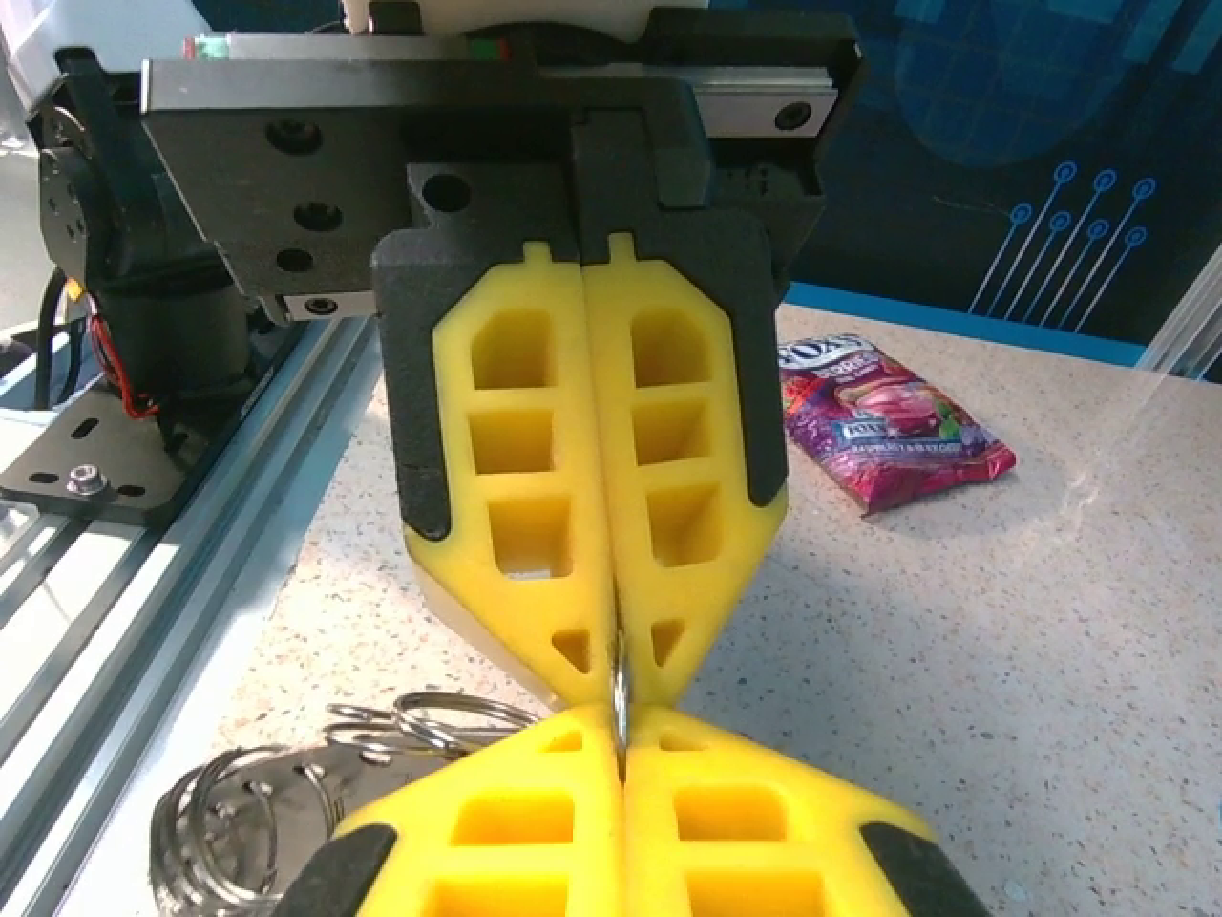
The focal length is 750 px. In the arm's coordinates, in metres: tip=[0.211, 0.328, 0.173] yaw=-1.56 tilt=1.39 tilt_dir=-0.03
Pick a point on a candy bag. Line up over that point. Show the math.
Candy bag: pixel (892, 440)
Spot straight below the gripper: below the picture
Gap right in the picture ~ 0.184 m
Gap up in the picture ~ 0.295 m
Picture right, in the arm's axes = (cos(yaw), sin(yaw)) = (cos(-1.56), sin(-1.56)) = (0.011, -1.000)
Picture up, in the arm's axes = (-sin(yaw), cos(yaw)) = (1.000, 0.011)
Move = gap right * picture right + gap up * picture up = 0.184 * (0.011, -1.000) + 0.295 * (1.000, 0.011) = (0.297, -0.181) m
Goal = tip + move = (0.211, 0.328) + (0.297, -0.181) = (0.508, 0.147) m
Length of the move = sqrt(0.297**2 + (-0.181)**2) = 0.348 m
Lined up already (within 0.02 m)? 0.348 >= 0.02, so no
